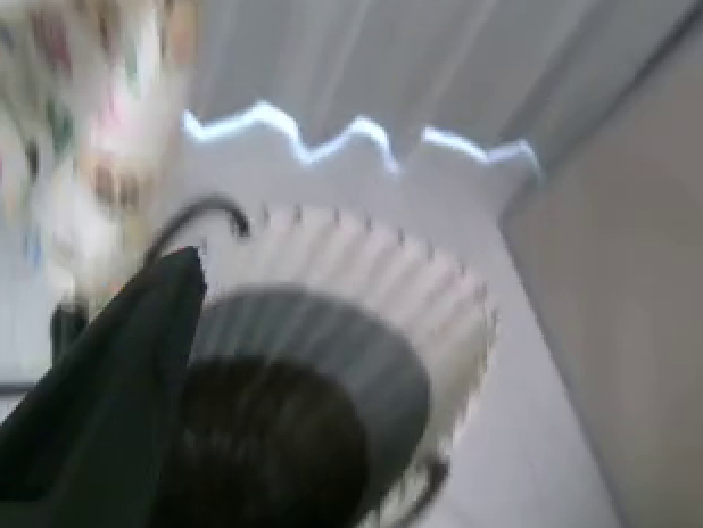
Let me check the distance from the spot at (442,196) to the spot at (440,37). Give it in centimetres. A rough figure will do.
My estimate is 35 centimetres.

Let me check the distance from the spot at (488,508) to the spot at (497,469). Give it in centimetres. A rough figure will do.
My estimate is 7 centimetres.

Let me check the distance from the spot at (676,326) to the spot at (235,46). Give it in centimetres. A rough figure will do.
My estimate is 90 centimetres.

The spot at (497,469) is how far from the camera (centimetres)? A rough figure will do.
I'd estimate 125 centimetres.

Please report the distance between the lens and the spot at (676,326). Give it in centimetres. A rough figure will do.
It's 118 centimetres away.

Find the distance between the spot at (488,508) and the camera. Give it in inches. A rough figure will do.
Somewhere near 47 inches.

